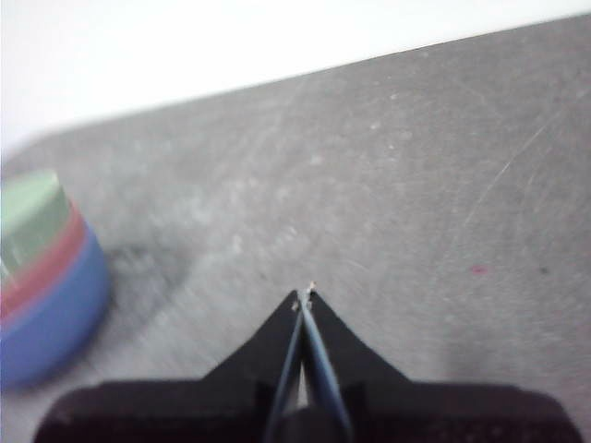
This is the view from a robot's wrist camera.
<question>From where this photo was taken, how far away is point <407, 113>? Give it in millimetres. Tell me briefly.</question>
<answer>In camera coordinates, point <407, 113> has a depth of 506 millimetres.</answer>
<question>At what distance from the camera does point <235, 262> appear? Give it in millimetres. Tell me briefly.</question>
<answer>In camera coordinates, point <235, 262> has a depth of 364 millimetres.</answer>
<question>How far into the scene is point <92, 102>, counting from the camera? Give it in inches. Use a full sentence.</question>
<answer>The estimated depth of point <92, 102> from the camera is 36.4 inches.</answer>
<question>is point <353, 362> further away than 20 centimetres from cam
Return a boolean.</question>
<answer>False</answer>
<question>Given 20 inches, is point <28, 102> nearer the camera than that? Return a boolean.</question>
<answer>False</answer>
